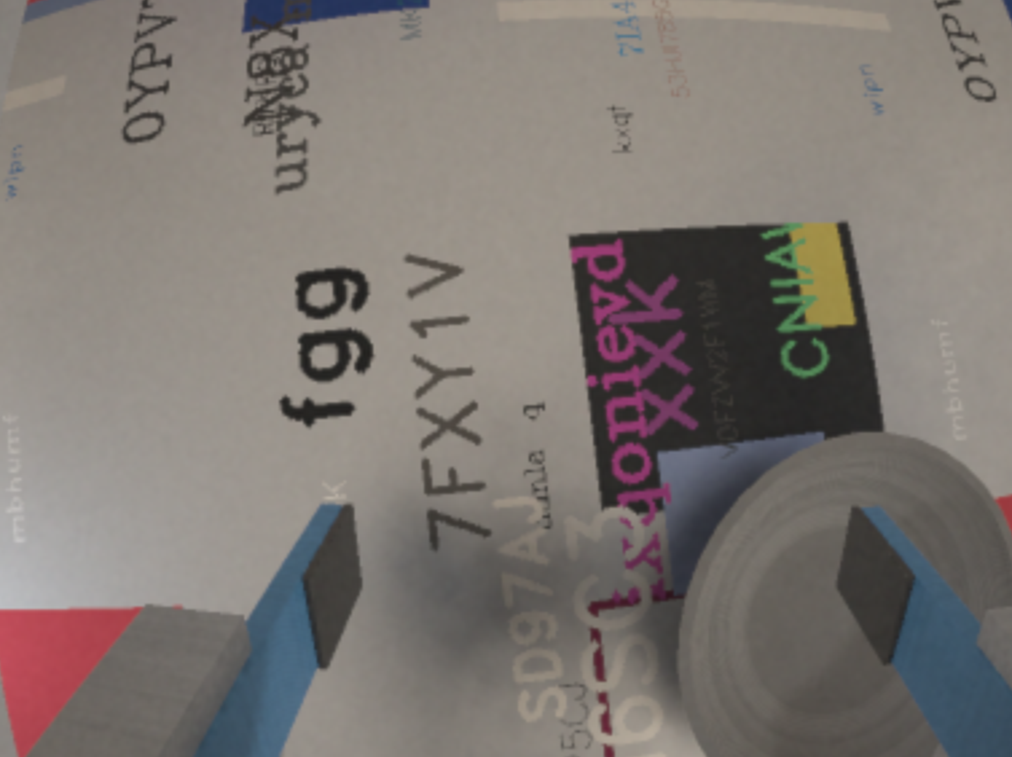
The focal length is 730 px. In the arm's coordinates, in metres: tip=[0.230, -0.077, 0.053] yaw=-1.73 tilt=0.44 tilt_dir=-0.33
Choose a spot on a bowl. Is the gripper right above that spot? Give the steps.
Bowl: pixel (798, 642)
Going straight down, the gripper lands at: (575, 534)
Error right in the picture ≈ 0.057 m
Error up in the picture ≈ -0.029 m
Picture right, in the arm's axes = (cos(yaw), sin(yaw)) = (cos(-1.73), sin(-1.73)) = (-0.159, -0.987)
Picture up, in the arm's axes = (-sin(yaw), cos(yaw)) = (0.987, -0.159)
Move = error right * picture right + error up * picture up = 0.057 * (-0.159, -0.987) + (-0.029) * (0.987, -0.159) = (-0.038, -0.052) m
Target = tip + move = (0.230, -0.077) + (-0.038, -0.052) = (0.192, -0.129) m
Distance to move = sqrt((-0.038)^2 + (-0.052)^2) = 0.064 m
Lined up (within 0.02 m)? 0.064 >= 0.02, so no
